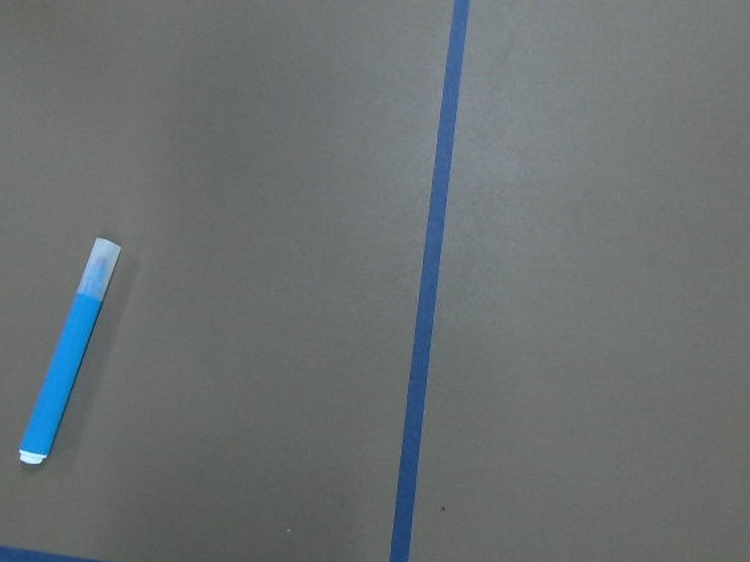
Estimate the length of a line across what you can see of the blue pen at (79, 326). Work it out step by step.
Actual size ~ 13.3 cm
Edge pixels: (29, 463), (110, 242)
Size in pixels = sqrt((110 - 29)**2 + (463 - 242)**2) = 235 px
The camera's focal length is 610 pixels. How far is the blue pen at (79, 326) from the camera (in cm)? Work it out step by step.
Distance from the camera = focal length * actual size / size in pixels = 610 * 13.3 / 235 = 34.5 cm
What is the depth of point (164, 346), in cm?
36.1
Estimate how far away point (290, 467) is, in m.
0.343
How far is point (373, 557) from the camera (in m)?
0.331
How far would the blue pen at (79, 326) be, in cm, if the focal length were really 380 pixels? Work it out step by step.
Distance from the camera = focal length * actual size / size in pixels = 380 * 13.3 / 235 = 21.5 cm
